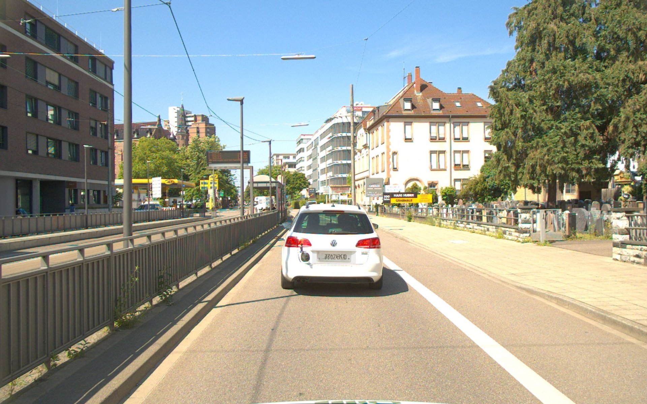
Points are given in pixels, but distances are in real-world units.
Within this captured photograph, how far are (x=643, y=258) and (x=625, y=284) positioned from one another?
2.73 m

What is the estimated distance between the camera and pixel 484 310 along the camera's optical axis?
7648mm

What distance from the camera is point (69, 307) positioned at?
4856 mm

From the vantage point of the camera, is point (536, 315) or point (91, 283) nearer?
point (91, 283)

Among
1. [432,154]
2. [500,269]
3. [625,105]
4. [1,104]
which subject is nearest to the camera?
[500,269]

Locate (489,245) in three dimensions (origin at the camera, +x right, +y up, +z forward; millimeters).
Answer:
(5174, -1439, 17554)

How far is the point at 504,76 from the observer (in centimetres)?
2974

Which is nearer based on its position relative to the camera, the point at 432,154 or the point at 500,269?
the point at 500,269

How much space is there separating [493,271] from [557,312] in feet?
14.3

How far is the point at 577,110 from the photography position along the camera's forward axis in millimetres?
26726

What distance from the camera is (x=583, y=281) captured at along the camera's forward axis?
9.49 m

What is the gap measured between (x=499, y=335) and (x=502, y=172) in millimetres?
21158

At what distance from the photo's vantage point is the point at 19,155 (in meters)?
42.5

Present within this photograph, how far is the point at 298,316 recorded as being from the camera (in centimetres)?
719

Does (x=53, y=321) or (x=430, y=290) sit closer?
(x=53, y=321)

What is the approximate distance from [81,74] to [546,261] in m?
52.4

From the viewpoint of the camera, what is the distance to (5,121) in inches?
1602

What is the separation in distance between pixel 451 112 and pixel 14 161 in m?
47.0

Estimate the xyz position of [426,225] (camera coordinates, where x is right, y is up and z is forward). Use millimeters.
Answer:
(5555, -1429, 30877)

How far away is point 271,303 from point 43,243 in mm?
18141

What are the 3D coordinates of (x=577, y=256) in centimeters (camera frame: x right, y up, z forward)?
(608, -134, 1329)

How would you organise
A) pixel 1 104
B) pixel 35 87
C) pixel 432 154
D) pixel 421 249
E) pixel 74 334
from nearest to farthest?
pixel 74 334 < pixel 421 249 < pixel 1 104 < pixel 35 87 < pixel 432 154

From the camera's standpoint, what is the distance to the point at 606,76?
2690cm
